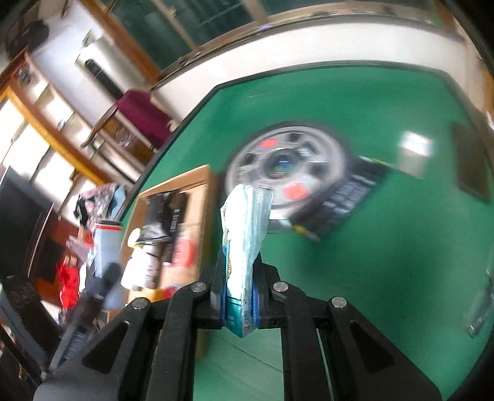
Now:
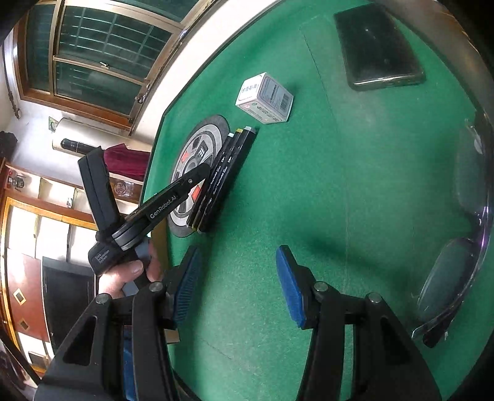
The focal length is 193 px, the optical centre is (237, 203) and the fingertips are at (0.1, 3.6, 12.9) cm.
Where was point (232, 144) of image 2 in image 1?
[367, 168]
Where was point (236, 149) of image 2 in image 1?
[374, 176]
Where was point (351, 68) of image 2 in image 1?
[461, 175]
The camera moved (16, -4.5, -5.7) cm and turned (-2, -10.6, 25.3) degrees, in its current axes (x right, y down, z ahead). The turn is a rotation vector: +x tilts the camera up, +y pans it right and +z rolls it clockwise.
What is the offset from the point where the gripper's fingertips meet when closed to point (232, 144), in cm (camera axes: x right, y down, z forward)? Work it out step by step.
In image 1: (367, 168)
Lens distortion: too large to triangulate
Estimated depth ≈ 21.2 cm
Right of the camera ≈ -0.6 cm
Down from the camera ≈ -6.7 cm
Offset = (right, down, depth) - fingertips = (-0.6, -6.7, 21.2) - (0.1, 3.6, 12.9) = (-0.7, -10.3, 8.3) cm
Is that point where the fingertips would close? no
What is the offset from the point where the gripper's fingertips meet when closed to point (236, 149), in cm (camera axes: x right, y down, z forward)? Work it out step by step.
In image 1: (374, 176)
Lens distortion: too large to triangulate
Estimated depth ≈ 20.4 cm
Right of the camera ≈ -0.1 cm
Down from the camera ≈ -5.9 cm
Offset = (right, down, depth) - fingertips = (-0.1, -5.9, 20.4) - (0.1, 3.6, 12.9) = (-0.2, -9.5, 7.5) cm
Is that point where the fingertips would close? no
